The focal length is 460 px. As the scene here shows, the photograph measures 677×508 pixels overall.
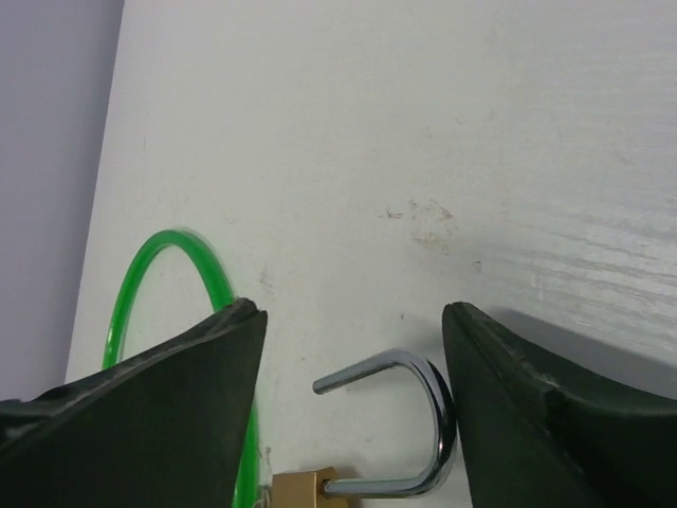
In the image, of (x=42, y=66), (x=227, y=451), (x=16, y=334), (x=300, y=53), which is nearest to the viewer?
(x=227, y=451)

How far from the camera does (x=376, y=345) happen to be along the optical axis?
0.631ft

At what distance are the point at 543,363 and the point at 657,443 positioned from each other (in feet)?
0.144

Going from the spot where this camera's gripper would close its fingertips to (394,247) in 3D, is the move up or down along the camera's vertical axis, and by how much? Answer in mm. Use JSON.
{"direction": "up", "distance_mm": 21}

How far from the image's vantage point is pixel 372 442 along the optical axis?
188 mm

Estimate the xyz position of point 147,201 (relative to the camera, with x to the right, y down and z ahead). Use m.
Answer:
(-0.187, -0.052, 0.460)

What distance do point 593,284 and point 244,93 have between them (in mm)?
260

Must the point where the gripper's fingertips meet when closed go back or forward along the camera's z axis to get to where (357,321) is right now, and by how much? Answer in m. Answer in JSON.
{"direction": "forward", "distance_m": 0.054}

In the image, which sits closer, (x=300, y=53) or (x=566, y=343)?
(x=566, y=343)

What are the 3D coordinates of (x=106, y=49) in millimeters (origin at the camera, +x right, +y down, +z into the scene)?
(-319, -282, 642)

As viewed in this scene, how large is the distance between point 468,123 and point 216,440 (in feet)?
0.436

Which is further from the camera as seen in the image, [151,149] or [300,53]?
[151,149]

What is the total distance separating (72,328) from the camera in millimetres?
699

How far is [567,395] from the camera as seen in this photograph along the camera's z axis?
2.78 inches

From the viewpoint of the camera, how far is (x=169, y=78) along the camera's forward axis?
0.443 metres

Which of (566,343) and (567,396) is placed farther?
(566,343)

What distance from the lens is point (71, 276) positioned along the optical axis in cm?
68.4

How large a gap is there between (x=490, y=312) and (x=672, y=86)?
82mm

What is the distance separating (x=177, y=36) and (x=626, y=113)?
0.427 meters

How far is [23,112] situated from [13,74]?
46 millimetres

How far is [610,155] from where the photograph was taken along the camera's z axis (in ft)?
0.414

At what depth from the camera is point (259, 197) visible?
283 millimetres

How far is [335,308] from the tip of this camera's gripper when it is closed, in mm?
67

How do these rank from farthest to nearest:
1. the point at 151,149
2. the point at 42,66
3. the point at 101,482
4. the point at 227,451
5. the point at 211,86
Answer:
the point at 42,66, the point at 151,149, the point at 211,86, the point at 227,451, the point at 101,482

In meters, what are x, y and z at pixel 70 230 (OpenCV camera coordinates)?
(-0.381, -0.034, 0.669)

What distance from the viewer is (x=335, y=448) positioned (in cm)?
20.6

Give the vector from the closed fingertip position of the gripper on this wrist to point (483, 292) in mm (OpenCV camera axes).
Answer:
(45, -5, 5)
